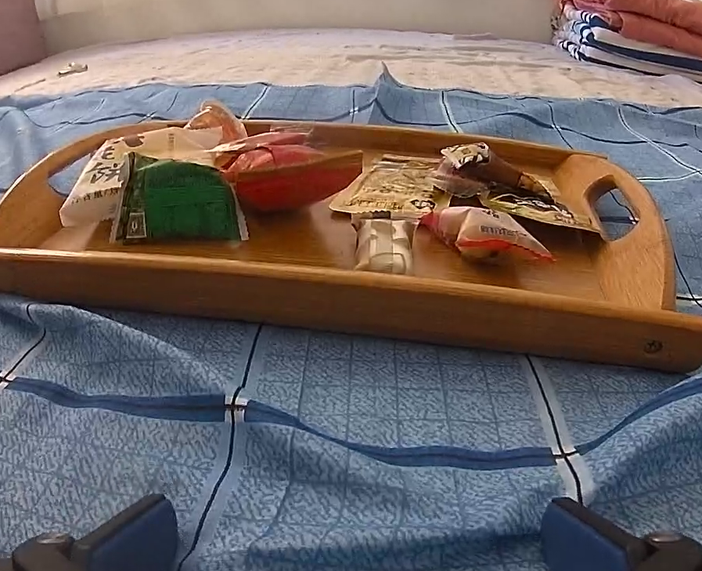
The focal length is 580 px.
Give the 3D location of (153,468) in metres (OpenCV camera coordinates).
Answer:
(-0.062, 0.055, 0.168)

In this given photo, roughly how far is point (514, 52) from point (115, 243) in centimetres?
114.2

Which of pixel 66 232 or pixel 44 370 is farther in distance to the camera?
pixel 66 232

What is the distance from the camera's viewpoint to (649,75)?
43.95 inches

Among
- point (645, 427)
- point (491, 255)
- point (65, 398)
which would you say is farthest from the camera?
point (491, 255)

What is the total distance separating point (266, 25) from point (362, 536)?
1667 millimetres

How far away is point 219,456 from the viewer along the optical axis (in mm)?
172

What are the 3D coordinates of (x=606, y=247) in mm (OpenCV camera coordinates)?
(133, -22, 285)

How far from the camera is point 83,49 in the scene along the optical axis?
154.2 cm

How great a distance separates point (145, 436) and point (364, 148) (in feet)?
1.035

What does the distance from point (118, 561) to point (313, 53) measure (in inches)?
43.32

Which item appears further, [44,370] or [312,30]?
[312,30]

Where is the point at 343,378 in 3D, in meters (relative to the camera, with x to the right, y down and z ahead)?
(-0.003, 0.034, 0.211)

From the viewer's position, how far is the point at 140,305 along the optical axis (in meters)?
0.245

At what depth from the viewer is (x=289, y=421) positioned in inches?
6.81

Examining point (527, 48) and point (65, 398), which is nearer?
point (65, 398)

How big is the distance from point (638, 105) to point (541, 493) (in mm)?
742

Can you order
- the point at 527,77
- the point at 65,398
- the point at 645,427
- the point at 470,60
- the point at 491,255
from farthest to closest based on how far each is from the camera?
the point at 470,60
the point at 527,77
the point at 491,255
the point at 65,398
the point at 645,427

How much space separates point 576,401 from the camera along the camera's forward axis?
200mm

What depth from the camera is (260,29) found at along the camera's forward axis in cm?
157.5

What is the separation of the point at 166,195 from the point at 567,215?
216 millimetres

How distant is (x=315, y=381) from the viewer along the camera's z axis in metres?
0.210

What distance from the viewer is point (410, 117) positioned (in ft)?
1.800
